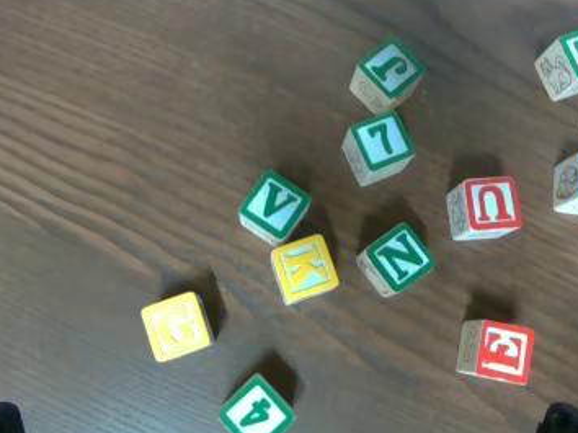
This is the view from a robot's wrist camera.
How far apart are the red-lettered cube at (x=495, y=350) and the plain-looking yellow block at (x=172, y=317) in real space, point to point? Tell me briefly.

Roughly 17.3 centimeters in a straight line.

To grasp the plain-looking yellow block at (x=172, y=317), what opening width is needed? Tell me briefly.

Something like 3.2 centimeters.

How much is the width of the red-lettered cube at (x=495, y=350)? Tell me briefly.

roughly 3.8 centimeters

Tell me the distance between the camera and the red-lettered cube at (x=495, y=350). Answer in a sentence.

I'd say 28.3 centimeters.

